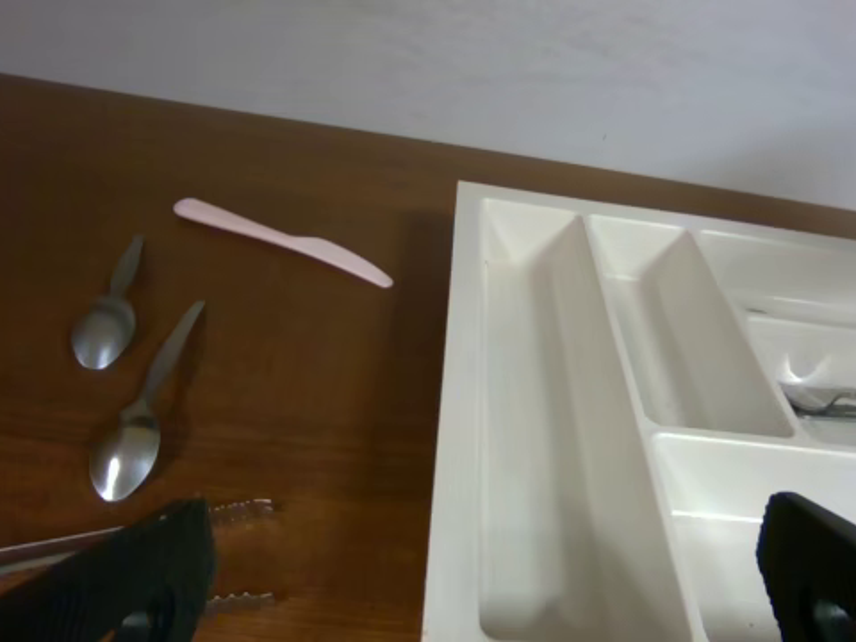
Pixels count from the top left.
The lateral move that lines the hand up with the fork @ x=842, y=403 is 229 mm to the right.
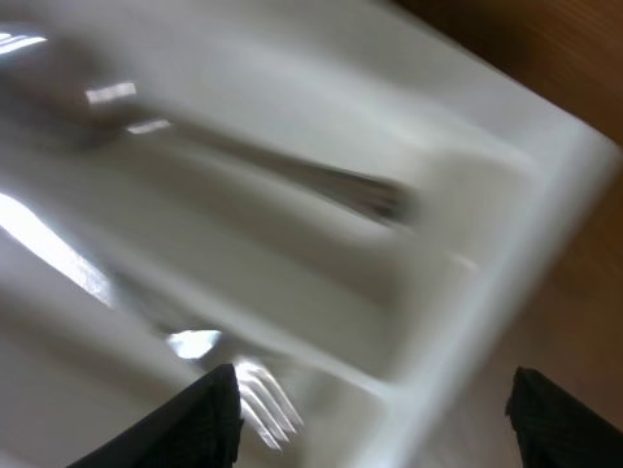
The lateral move that lines the hand up with the spoon @ x=35, y=78 is 150 mm to the left.
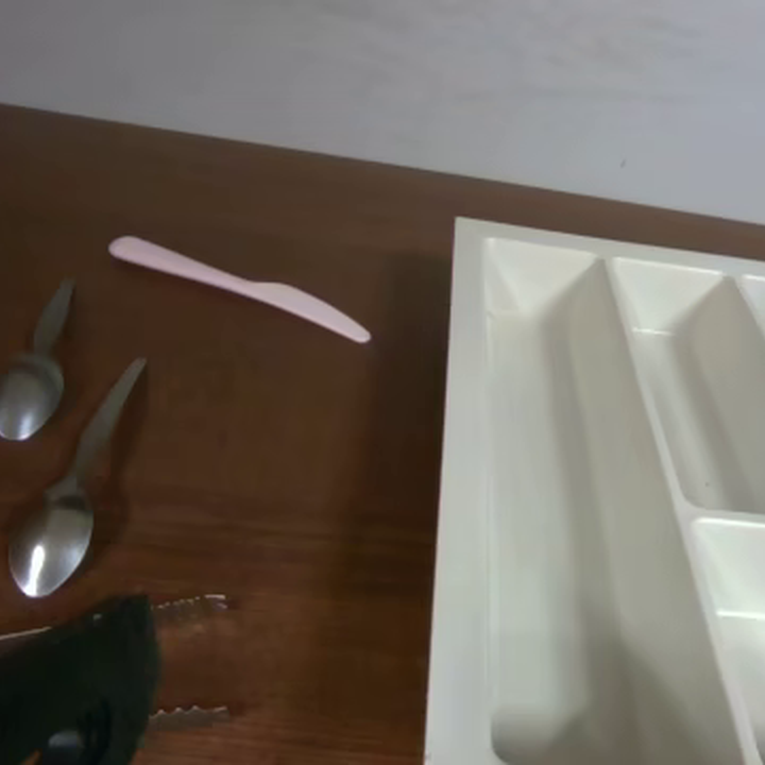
The lateral move that lines the hand up with the spoon @ x=47, y=549 is 160 mm to the left.
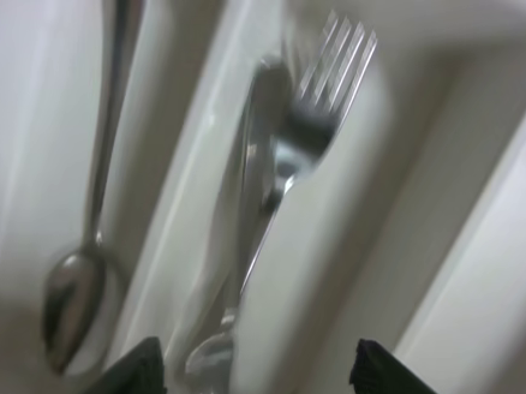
The lateral move that lines the hand up with the fork @ x=330, y=79 is 32 mm to the right.
